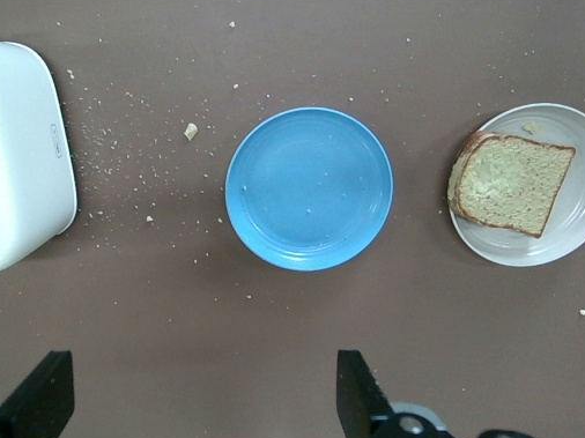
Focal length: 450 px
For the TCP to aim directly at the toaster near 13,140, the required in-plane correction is nineteen centimetres to the left and nine centimetres up.
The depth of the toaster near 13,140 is forty-one centimetres.
